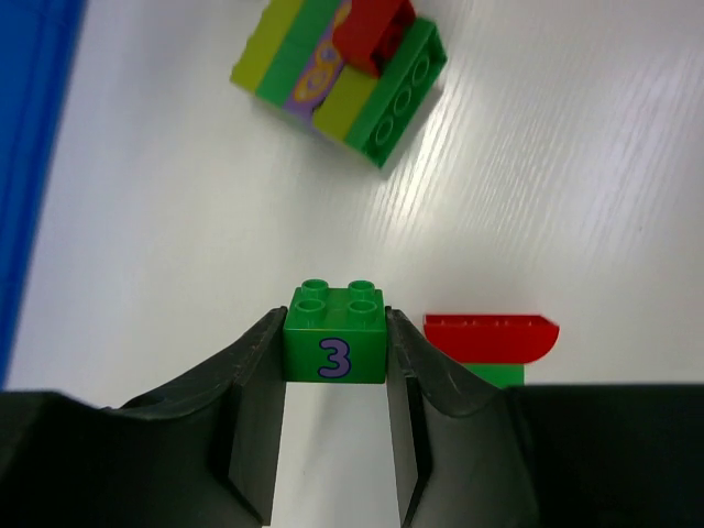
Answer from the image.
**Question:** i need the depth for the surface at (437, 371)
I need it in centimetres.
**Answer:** It's about 8.9 cm away.

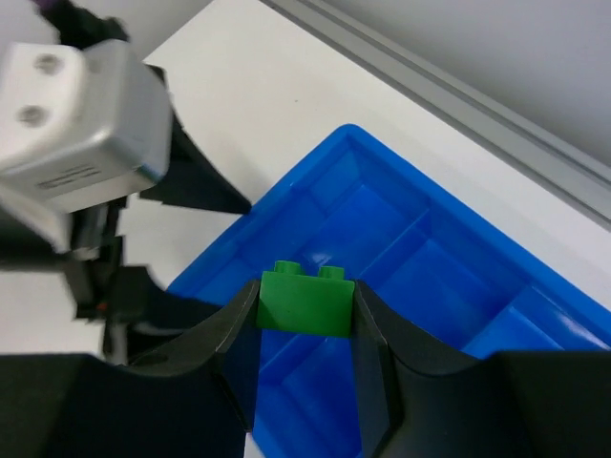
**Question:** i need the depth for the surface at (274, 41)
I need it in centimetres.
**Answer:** It's about 46.9 cm away.

